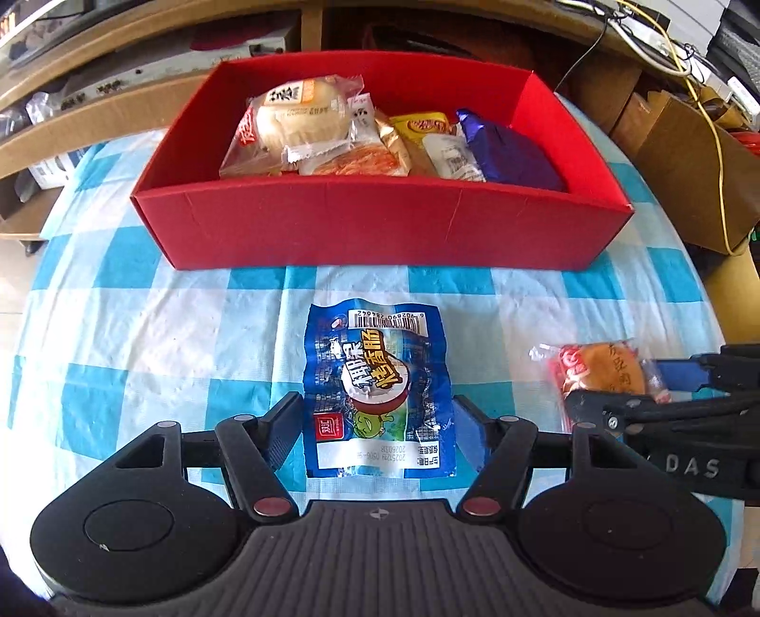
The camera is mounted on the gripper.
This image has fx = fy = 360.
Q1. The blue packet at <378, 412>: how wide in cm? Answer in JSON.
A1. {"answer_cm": 6.4}

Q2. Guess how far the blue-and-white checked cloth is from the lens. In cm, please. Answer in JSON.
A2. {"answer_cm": 17.7}

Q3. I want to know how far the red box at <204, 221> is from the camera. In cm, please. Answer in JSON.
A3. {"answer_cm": 16.7}

